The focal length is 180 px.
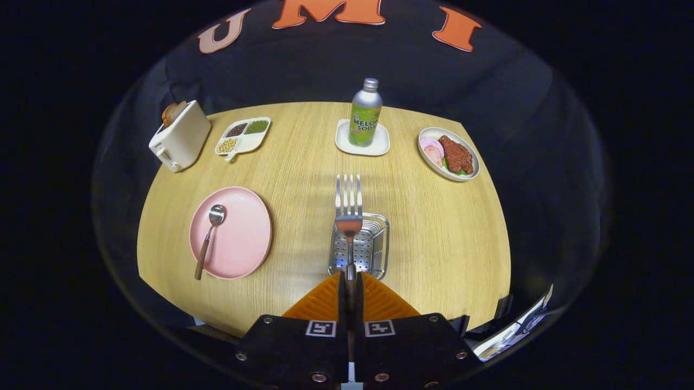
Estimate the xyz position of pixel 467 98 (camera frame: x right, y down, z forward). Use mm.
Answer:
(433, -448, 443)

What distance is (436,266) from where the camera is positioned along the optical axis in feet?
0.944

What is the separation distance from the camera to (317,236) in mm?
307

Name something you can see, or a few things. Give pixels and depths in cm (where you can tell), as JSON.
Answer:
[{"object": "white coaster", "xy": [379, 145], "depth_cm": 41.3}, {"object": "holder", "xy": [360, 246], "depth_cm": 29.3}, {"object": "green soda bottle", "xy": [365, 114], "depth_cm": 29.9}, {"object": "pale wooden counter", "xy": [434, 238], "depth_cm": 31.4}, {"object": "spoon", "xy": [210, 235], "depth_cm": 26.6}, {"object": "white toaster", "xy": [180, 136]}]

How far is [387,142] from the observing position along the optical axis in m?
0.411

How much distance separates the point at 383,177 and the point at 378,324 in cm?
33.9

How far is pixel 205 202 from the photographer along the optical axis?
0.281 m

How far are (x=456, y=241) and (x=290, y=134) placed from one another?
49.6cm

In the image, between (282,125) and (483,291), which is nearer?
(483,291)

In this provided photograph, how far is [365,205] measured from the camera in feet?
1.115

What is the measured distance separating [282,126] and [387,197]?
36.8cm

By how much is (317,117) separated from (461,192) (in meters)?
0.456

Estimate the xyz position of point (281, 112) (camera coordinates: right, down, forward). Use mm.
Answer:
(-225, -328, 468)

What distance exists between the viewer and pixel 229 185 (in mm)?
339

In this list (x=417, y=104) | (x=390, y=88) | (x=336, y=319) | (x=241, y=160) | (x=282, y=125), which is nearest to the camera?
(x=336, y=319)

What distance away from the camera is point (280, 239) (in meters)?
0.300

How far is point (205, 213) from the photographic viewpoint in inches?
11.21

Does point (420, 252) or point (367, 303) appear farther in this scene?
point (420, 252)
